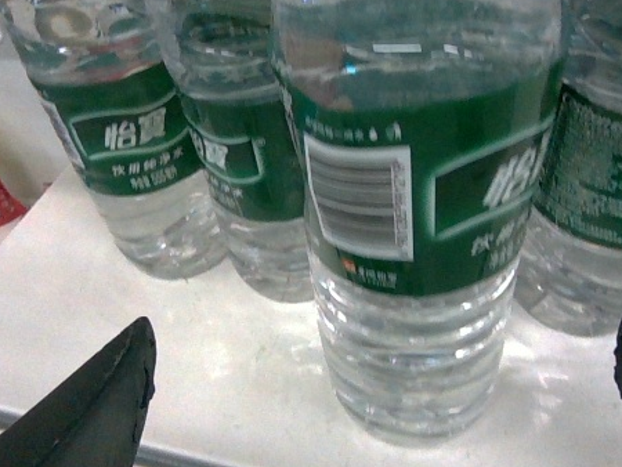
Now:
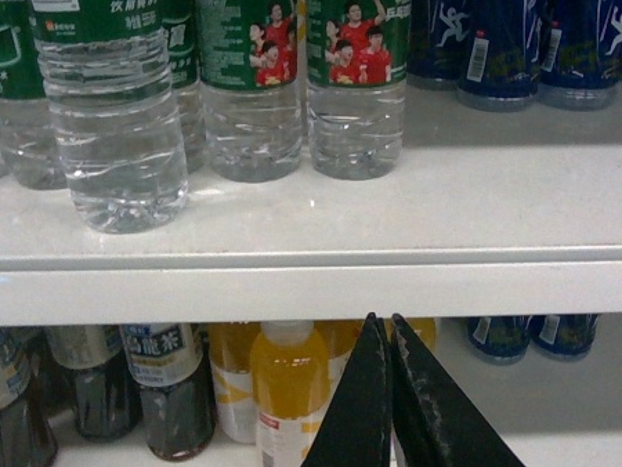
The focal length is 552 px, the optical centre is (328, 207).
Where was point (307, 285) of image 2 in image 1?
out of view
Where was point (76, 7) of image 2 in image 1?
[408, 256]
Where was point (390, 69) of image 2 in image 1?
out of view
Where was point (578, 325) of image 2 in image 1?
out of view
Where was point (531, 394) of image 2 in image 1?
out of view
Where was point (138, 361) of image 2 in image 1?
hidden
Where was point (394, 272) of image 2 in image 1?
out of view
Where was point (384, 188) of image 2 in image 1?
out of view
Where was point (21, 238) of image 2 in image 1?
[261, 419]
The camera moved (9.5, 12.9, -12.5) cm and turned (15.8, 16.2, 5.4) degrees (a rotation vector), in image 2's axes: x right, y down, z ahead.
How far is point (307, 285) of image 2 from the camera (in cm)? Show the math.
Same point in image 1: out of view, so can't triangulate
Estimated depth ≈ 28.4 cm
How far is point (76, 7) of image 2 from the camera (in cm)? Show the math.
Same point in image 1: (408, 256)
Lens distortion: small
Corrected for the turn = (408, 256) rotated by (-15.8, -16.2, -5.4) degrees = (262, 417)
Parallax in y = 417 − 7 = 410 px
Pixels from centre = 417 − 207 = 210 px
Depth = (focal length × move down − pixels from centre × move ahead) / parallax = (552 × 12.9 − 210 × (-12.5)) / 410 = (7120.8 − (-2625)) / 410 = 9745.8 / 410 = 23.8 cm
